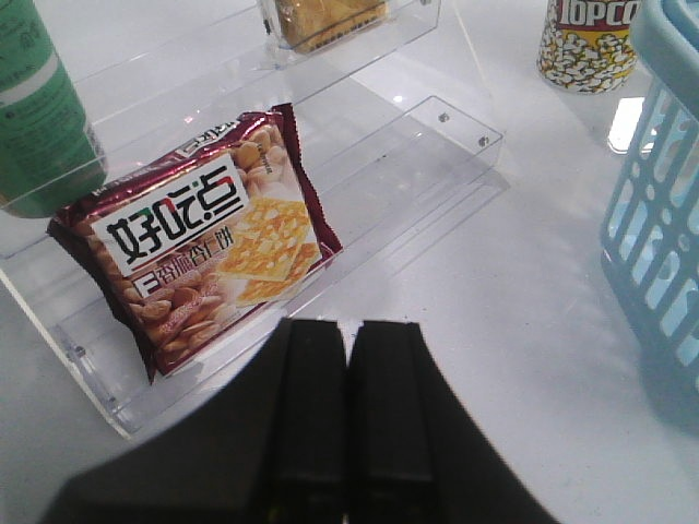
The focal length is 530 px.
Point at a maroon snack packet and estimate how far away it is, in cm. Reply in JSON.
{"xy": [212, 234], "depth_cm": 30.6}
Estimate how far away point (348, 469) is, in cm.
7.5
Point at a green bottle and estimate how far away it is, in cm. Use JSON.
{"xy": [51, 166], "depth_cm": 27.9}
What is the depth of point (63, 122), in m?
0.275
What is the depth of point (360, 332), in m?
0.109
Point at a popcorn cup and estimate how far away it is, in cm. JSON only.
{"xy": [585, 54], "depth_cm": 48.8}
